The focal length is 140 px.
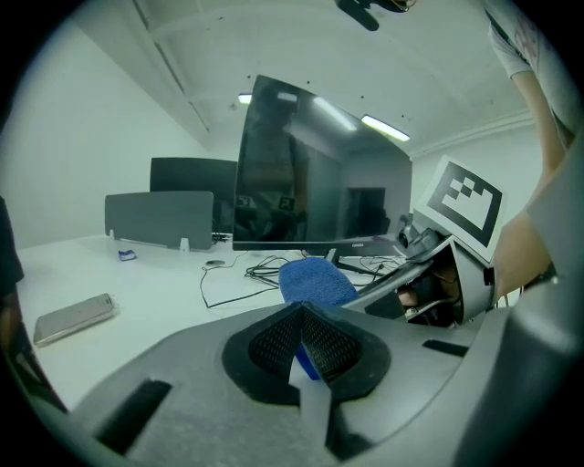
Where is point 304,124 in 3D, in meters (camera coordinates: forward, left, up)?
(0.239, -0.016, 0.224)

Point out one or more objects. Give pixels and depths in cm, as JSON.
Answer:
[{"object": "cloth", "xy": [314, 279], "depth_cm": 14.2}]

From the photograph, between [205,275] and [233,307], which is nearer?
[233,307]

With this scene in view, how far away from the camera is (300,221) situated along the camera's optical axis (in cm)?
27.8

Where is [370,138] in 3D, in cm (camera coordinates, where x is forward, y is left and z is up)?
(32.0, -20.9, 27.3)

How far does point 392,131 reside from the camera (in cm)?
195.2

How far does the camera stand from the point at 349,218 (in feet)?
1.092

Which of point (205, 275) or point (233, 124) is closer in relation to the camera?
point (205, 275)

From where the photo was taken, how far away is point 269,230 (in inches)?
9.96

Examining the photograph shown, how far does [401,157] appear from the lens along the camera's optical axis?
397 mm

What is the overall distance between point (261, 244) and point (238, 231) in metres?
0.049

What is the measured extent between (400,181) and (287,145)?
425mm

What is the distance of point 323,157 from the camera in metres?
0.273

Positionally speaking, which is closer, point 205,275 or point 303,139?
point 303,139

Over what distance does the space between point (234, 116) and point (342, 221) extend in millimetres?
3873

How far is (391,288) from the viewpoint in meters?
0.090

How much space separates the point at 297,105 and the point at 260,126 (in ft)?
0.319

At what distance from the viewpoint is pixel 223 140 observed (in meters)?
2.850
